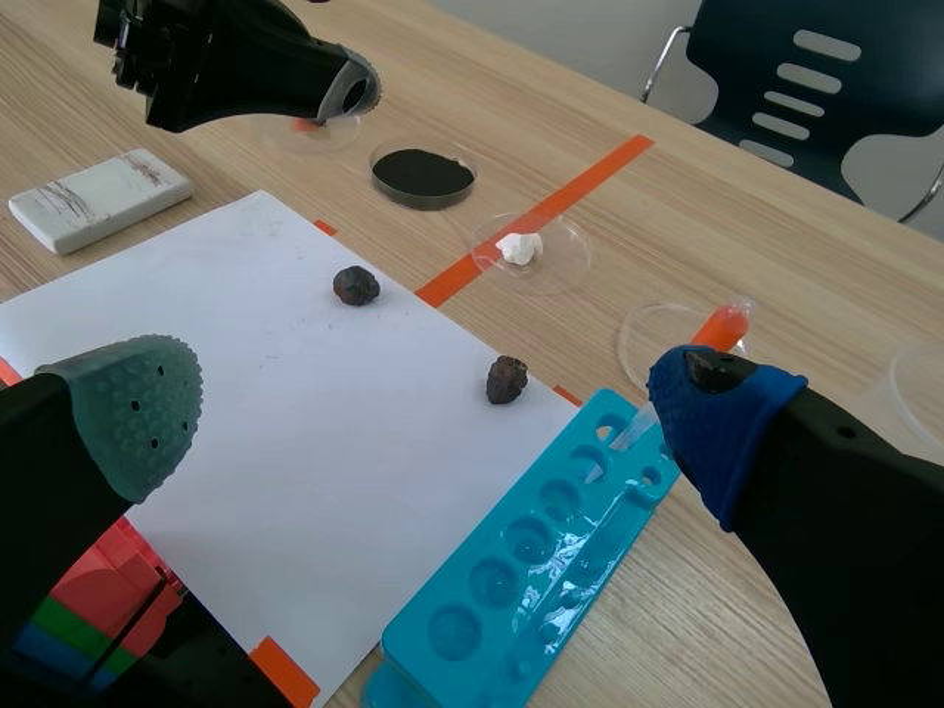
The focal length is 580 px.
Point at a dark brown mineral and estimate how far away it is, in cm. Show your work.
Pixel: (506, 382)
Edge pixels: (501, 402), (513, 357)
Span in the image = sqrt((513 - 501)**2 + (402 - 357)**2) = 47 px
Physical span ~ 2.8 cm
Distance from the camera = focal length * physical span / span in the image = 580 * 2.8 / 47 = 34.6 cm
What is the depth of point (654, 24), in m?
1.204
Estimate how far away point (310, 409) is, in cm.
32.6
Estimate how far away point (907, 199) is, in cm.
115.5
